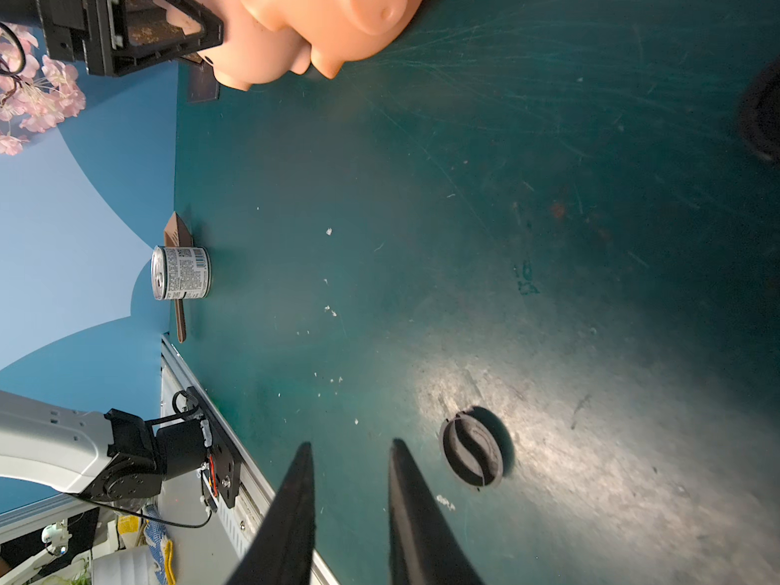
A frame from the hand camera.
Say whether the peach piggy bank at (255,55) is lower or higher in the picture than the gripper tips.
higher
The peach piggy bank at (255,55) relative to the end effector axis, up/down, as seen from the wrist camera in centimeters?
11.4 up
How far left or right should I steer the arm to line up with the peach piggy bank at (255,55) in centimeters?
7.3 to the left
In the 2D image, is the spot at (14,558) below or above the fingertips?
below
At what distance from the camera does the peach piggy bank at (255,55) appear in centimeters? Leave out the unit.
26.6
